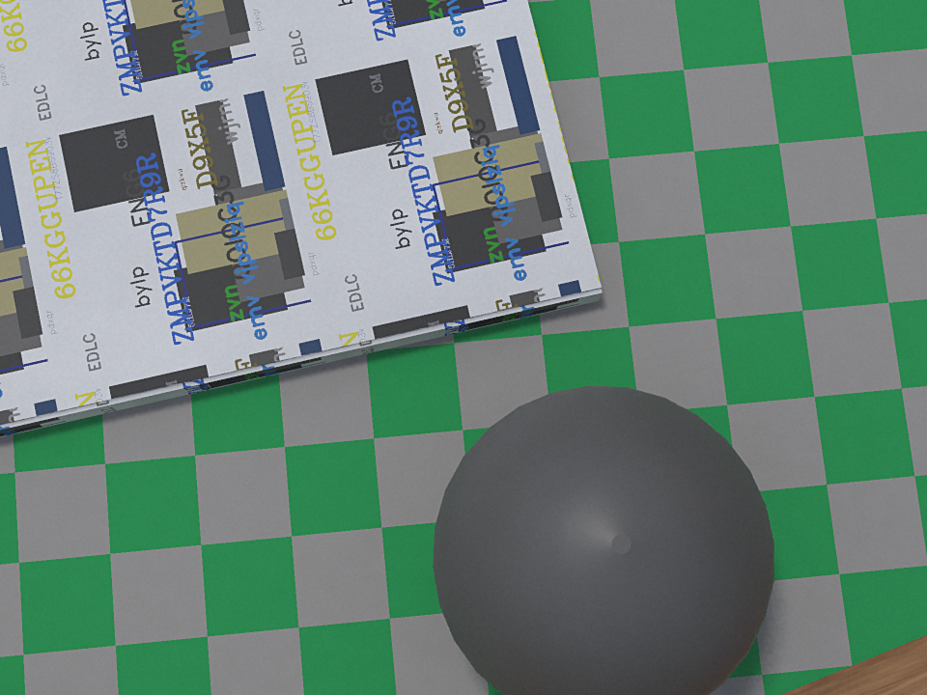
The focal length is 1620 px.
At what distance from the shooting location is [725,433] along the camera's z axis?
35.8 cm

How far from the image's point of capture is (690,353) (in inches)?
14.20

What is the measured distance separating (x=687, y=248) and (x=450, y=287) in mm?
55

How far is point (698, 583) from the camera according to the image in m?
0.29

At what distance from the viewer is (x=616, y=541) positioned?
0.29 m

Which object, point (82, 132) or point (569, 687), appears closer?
point (569, 687)

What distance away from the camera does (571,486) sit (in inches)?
11.45

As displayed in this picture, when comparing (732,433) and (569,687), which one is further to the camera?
(732,433)

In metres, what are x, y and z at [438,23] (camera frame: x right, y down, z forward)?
(-0.006, -0.073, 0.364)

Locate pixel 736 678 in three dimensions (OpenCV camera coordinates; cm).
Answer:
(5.8, 7.1, 34.8)

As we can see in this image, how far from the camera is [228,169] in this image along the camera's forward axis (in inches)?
14.06

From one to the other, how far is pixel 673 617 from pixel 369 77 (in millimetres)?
143

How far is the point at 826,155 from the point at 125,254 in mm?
159

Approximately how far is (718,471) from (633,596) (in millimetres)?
30

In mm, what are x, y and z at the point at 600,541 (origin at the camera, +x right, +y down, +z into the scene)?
(24, 34, 286)

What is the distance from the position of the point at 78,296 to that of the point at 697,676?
0.507ft

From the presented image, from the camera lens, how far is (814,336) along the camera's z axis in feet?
1.19

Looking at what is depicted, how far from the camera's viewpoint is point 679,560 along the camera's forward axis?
28.7 cm

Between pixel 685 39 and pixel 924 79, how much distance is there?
0.06 meters

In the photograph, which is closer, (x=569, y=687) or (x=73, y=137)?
(x=569, y=687)

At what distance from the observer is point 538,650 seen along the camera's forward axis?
0.29 metres
